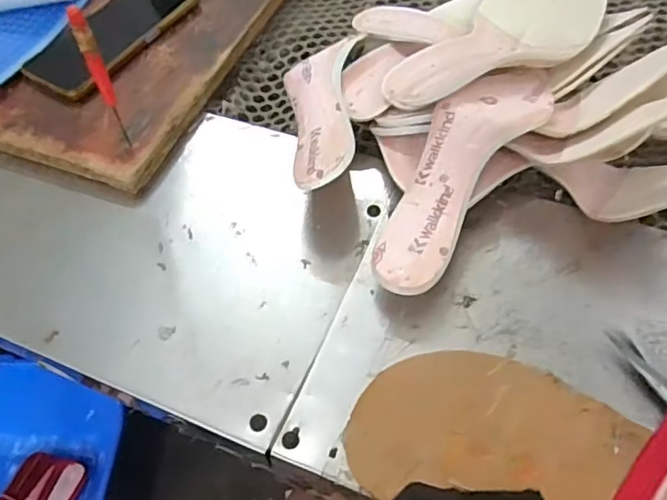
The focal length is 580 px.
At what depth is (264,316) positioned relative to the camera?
387 millimetres

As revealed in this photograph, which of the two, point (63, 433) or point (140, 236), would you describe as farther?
point (63, 433)

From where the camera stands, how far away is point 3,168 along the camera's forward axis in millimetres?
478

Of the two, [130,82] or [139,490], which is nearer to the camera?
[130,82]

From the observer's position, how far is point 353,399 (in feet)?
1.154

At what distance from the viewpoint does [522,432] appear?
33.0 cm

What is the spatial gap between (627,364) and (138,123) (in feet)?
1.282

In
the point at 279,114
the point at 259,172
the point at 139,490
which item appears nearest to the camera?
the point at 259,172

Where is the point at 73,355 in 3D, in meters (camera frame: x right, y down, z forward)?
(-0.172, 0.070, 0.383)

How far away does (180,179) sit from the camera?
17.88 inches

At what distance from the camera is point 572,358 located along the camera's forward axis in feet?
1.154

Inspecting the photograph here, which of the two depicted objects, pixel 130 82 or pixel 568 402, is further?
pixel 130 82

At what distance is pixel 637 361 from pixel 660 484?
0.464 ft

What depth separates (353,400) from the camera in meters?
0.352

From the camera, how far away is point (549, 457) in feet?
1.052

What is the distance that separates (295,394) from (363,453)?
55 millimetres

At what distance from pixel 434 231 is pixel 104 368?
23.1 cm

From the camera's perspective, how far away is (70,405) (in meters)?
1.053

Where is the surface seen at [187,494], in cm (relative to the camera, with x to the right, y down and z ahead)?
(-25.4, 42.6, 101.0)

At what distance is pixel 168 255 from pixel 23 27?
0.296 meters

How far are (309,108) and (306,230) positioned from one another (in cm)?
9.3

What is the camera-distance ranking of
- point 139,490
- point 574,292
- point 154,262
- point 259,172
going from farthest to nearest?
1. point 139,490
2. point 259,172
3. point 154,262
4. point 574,292

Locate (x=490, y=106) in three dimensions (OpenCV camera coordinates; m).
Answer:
(0.105, -0.097, 0.390)
